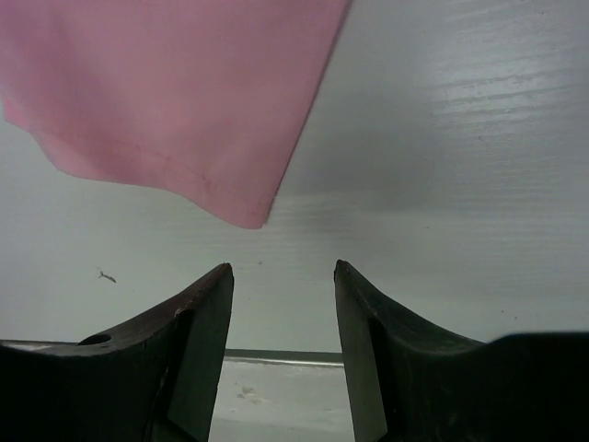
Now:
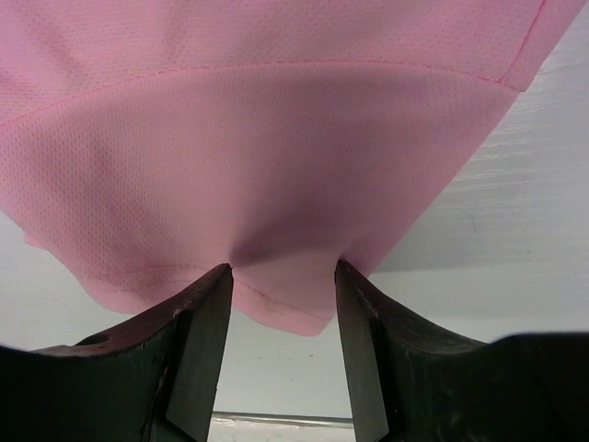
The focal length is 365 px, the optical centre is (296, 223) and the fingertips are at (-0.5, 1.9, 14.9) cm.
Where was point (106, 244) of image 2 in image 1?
[62, 107]
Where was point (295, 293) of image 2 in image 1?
[230, 177]
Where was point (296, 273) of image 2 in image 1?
[233, 158]
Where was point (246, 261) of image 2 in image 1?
[186, 142]
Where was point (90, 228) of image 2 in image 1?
[48, 89]
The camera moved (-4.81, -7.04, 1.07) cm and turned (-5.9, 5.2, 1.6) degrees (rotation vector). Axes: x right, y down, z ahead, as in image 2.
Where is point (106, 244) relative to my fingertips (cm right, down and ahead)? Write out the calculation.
Same point in image 1: (62, 107)
Lens distortion: small
Corrected for the turn = (62, 107) rotated by (5.9, -5.2, -1.6) degrees = (-3, 62)
Parallax in y = 62 - 244 = -182 px
Pixels from centre = 62 - 223 = -161 px
Depth = (focal length · move down - pixels from centre · move ahead) / parallax = (365 · (-7.04) - (-161) · 1.07) / (-182) = (-2569.6 - (-172.27)) / (-182) = -2397.33 / (-182) = 13.2 cm
Right of the camera = (x - centre x) · depth / focal length = (106 - 296) · 13.2 / 365 = -6.9 cm
Down from the camera = (y - centre y) · depth / focal length = (244 - 223) · 13.2 / 365 = 0.8 cm
From the fingertips = (right, down, depth) - fingertips = (-6.9, 0.8, 13.2) - (-0.5, 1.9, 14.9) = (-6.4, -1.1, -1.7) cm
Between the fingers? no
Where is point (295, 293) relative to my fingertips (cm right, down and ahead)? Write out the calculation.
Same point in image 1: (230, 177)
Lens distortion: small
Corrected for the turn = (230, 177) rotated by (5.9, -5.2, -1.6) degrees = (192, 139)
Parallax in y = 139 - 293 = -154 px
Pixels from centre = 139 - 223 = -84 px
Depth = (focal length · move down - pixels from centre · move ahead) / parallax = (365 · (-7.04) - (-84) · 1.07) / (-154) = (-2569.6 - (-89.88)) / (-154) = -2479.72 / (-154) = 16.1 cm
Right of the camera = (x - centre x) · depth / focal length = (295 - 296) · 16.1 / 365 = 0.0 cm
Down from the camera = (y - centre y) · depth / focal length = (293 - 223) · 16.1 / 365 = 3.1 cm
From the fingertips = (right, down, depth) - fingertips = (0.0, 3.1, 16.1) - (-0.5, 1.9, 14.9) = (0.5, 1.2, 1.2) cm
Between the fingers? maybe
